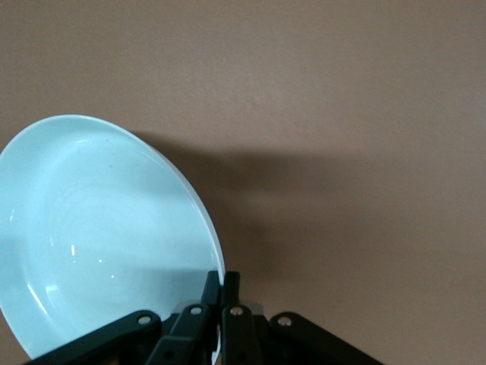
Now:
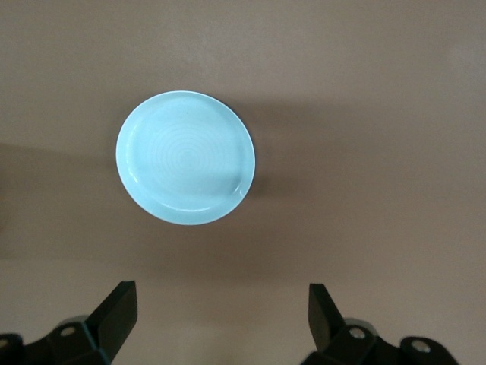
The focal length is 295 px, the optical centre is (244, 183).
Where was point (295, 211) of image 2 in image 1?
[283, 300]
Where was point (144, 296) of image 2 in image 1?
out of view
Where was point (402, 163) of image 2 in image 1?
[470, 221]
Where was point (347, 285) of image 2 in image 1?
out of view
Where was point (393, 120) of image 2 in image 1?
[454, 145]
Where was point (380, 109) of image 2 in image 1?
[431, 125]
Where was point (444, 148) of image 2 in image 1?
out of view
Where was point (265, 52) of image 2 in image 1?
[228, 20]
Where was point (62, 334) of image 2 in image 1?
on the gripper
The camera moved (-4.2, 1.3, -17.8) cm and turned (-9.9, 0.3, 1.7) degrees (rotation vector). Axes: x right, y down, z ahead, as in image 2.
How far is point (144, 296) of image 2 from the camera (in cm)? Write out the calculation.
Same point in image 1: out of view, so can't triangulate
Depth by eye ≈ 49.0 cm
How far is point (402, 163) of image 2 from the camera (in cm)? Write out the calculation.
Same point in image 1: (470, 221)
Lens distortion: small
Corrected for the turn = (470, 221) rotated by (9.9, -0.3, -1.7) degrees = (467, 163)
Shift in x = 467 - 402 = 65 px
Pixels from centre = 467 - 244 = 223 px
Depth = (focal length × move right - pixels from centre × move ahead) / shift = (295 × (-4.2) - 223 × (-17.8)) / 65 = (-1239 - (-3969.4)) / 65 = 2730.4 / 65 = 42.0 cm
